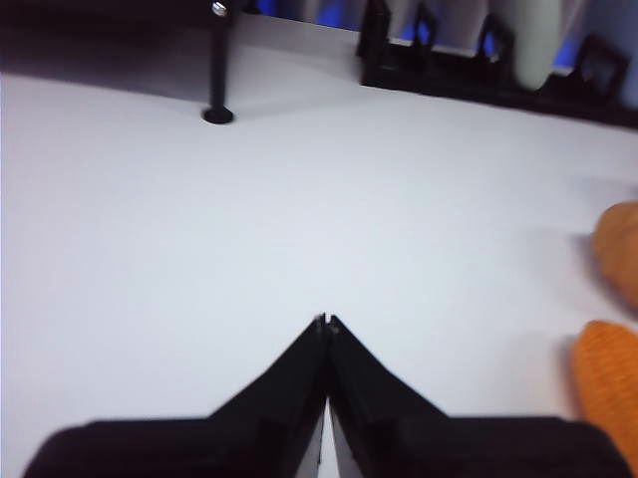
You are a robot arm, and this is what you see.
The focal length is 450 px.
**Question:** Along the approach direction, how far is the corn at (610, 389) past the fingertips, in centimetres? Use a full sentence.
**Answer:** Counting only the direction the gripper points, the corn at (610, 389) is ahead of the jaw tips by 5.8 centimeters.

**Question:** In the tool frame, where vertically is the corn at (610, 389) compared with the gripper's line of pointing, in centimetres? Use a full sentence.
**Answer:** To bring the jaws onto the corn at (610, 389) vertically in the wrist view, the gripper should travel 6.8 centimeters down.

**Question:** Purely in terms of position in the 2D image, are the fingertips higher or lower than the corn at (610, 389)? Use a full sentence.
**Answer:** In the 2D image, the fingertips appear higher than the corn at (610, 389).

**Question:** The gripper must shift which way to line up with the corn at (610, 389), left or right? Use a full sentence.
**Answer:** Horizontally, the corn at (610, 389) is offset from the gripper to the right.

